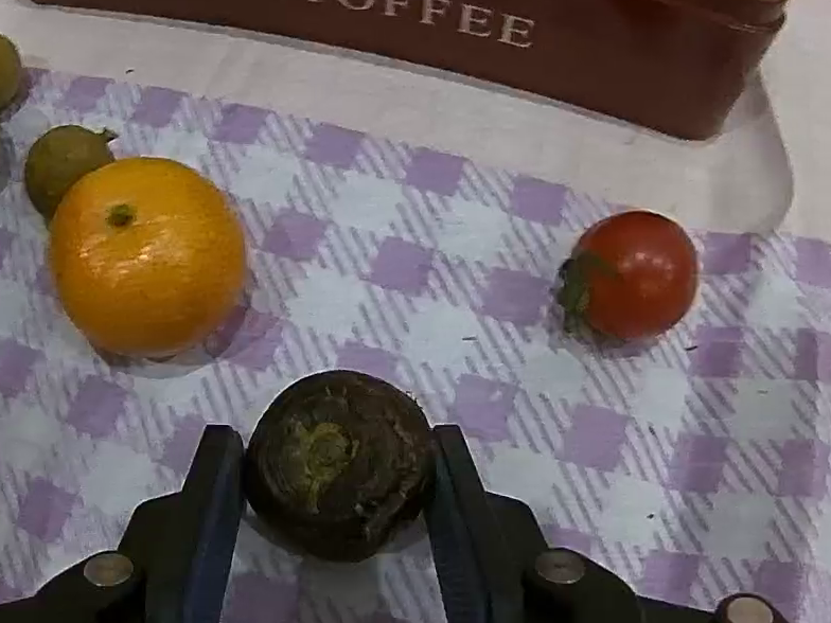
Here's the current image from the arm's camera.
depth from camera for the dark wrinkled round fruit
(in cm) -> 10.4
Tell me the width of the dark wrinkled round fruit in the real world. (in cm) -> 3.2
